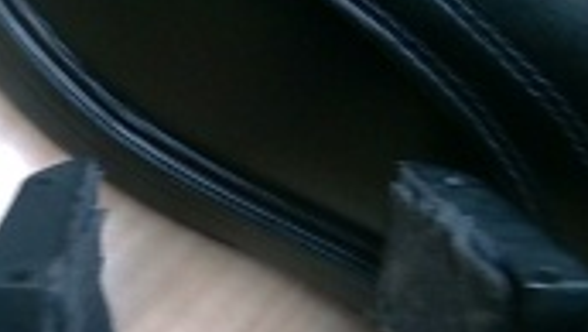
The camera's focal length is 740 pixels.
**does the camera sit more than 5.9 in from the spot at (x=56, y=213)
Write 1 for yes and 0 for no.**
0

**Distance from camera to the spot at (x=97, y=111): does it exceed 9.2 in? Write 1 for yes and 0 for no.**
0

**Is the camera closer to the spot at (x=73, y=77) than to the spot at (x=97, y=254)? Write 1 for yes and 0 for no.**
0

**How far away does the spot at (x=442, y=330) sit from the point where this was shot, in inches? Roughly is fine. Just the number.**
4

**Along the viewing direction, how far away is the spot at (x=517, y=299), in inches? Roughly is fine. Just the number.**
3

**Can you tell how far the spot at (x=452, y=179) is from the camera, in inches? Roughly is fine. Just the number.**
4

